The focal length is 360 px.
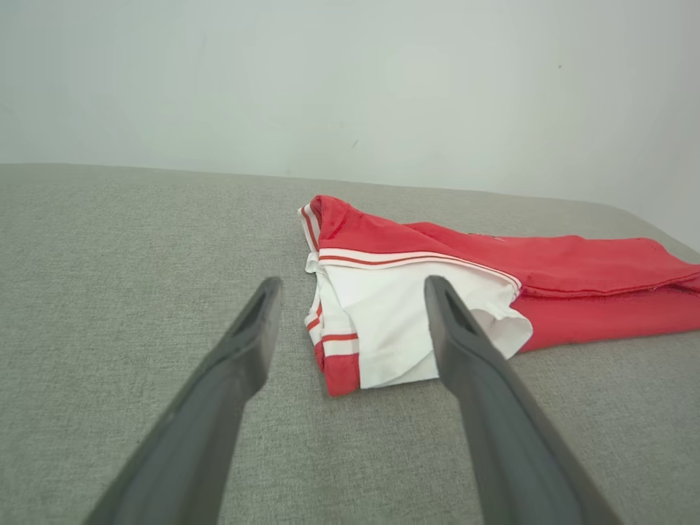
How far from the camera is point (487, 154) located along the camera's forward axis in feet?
2.280

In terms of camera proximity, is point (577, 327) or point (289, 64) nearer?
point (577, 327)

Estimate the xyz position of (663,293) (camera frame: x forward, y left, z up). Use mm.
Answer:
(342, -308, -31)

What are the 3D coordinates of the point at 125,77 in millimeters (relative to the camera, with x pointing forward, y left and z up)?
(518, 342, 282)

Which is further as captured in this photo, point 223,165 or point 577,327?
point 223,165

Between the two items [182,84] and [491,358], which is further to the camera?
[182,84]

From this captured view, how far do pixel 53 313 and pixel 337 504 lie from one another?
0.649 ft

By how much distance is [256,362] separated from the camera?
8.4 cm

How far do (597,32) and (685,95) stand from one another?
0.886 feet

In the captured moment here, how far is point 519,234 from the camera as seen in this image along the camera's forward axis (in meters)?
0.435

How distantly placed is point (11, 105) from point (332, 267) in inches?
24.23

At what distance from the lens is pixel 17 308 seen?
8.18 inches

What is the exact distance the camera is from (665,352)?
0.963ft

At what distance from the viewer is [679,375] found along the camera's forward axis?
27.7cm

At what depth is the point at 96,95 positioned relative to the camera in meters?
0.523

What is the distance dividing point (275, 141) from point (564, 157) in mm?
582

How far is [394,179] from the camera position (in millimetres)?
693
